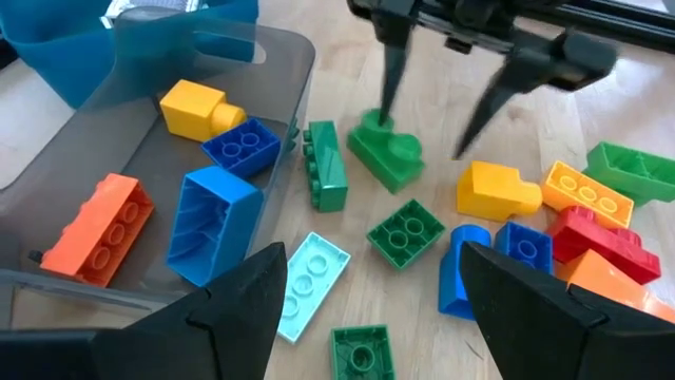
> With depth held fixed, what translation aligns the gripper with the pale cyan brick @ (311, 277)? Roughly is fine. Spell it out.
left: three centimetres, then down: seven centimetres
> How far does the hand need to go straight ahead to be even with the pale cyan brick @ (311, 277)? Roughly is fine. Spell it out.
nine centimetres
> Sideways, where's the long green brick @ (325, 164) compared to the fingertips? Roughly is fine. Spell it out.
left: two centimetres
